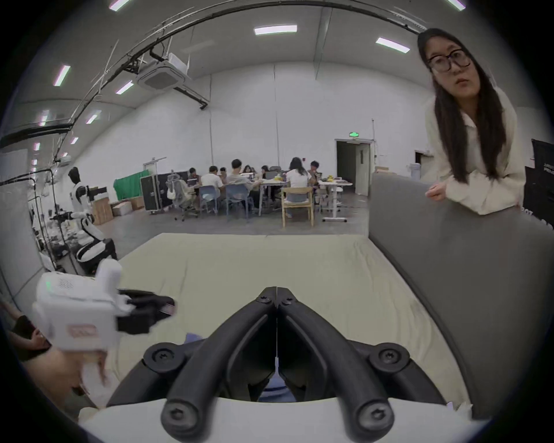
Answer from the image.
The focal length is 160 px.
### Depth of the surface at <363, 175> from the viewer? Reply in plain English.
Looks like 17.3ft.

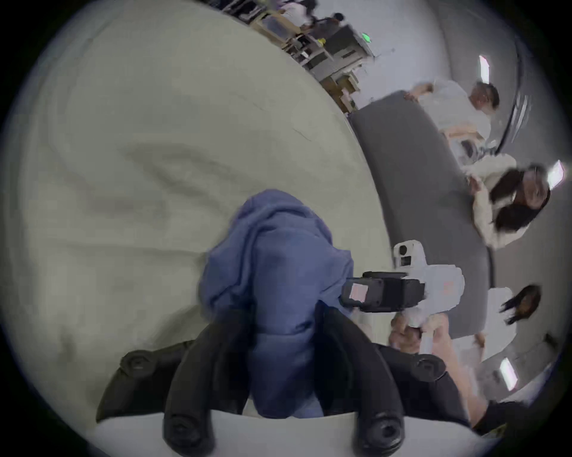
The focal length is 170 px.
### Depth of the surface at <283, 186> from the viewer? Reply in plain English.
Looks like 0.6ft.

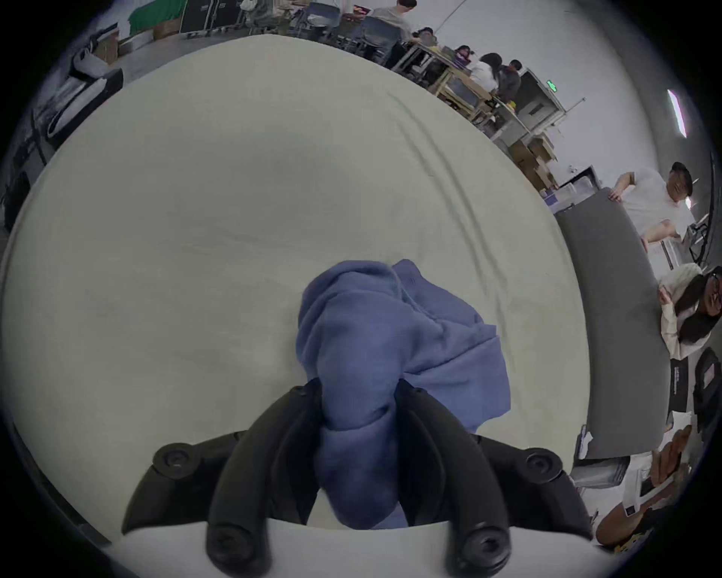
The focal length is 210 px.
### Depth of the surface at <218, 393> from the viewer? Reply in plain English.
Looks like 0.4ft.

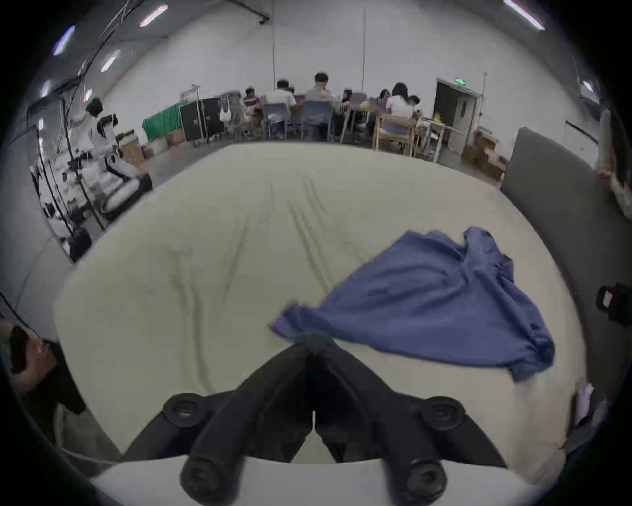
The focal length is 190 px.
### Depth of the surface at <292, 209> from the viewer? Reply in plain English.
Looks like 1.5ft.

